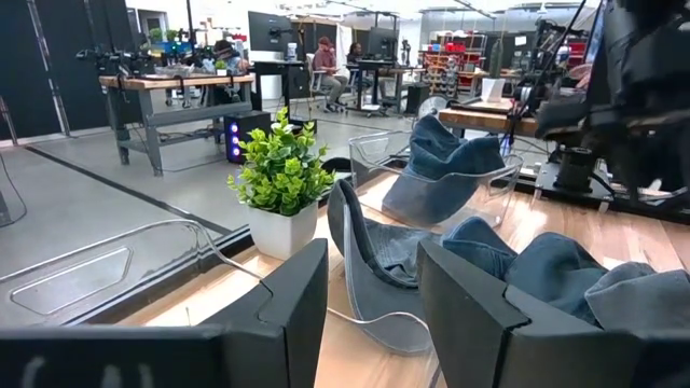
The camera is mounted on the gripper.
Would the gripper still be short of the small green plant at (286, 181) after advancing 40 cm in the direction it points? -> No
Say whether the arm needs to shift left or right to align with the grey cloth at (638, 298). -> Pretty sure it's right.
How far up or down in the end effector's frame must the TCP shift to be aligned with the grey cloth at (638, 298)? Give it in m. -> In the gripper frame, the vertical correction needed to align with the grey cloth at (638, 298) is 0.093 m down.
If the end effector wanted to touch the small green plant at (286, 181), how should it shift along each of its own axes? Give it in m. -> Move 0.080 m to the left, 0.062 m down and 0.277 m forward.
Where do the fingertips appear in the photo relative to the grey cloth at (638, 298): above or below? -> The fingertips appear above the grey cloth at (638, 298) in the photo.
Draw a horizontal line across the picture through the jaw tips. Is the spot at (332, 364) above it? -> No.
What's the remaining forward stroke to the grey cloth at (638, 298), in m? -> Looks like 0.107 m.
